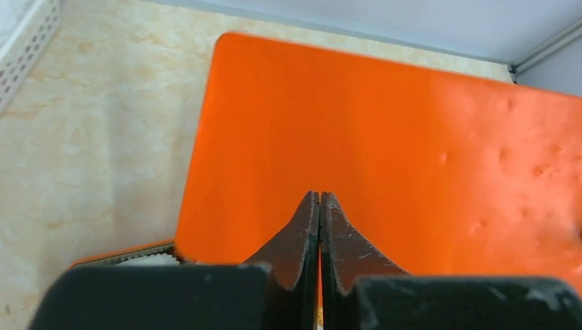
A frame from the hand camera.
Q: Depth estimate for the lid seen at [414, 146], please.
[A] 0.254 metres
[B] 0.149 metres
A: [A]
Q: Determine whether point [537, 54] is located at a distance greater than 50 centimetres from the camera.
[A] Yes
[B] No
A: [A]
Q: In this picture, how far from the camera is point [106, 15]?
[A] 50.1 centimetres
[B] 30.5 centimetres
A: [A]
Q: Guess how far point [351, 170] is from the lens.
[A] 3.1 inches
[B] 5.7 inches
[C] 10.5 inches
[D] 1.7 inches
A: [C]
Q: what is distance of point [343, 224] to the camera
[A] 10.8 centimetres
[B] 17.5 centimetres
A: [A]
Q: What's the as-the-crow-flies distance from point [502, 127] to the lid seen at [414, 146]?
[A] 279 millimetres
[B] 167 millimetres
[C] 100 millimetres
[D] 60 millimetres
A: [D]
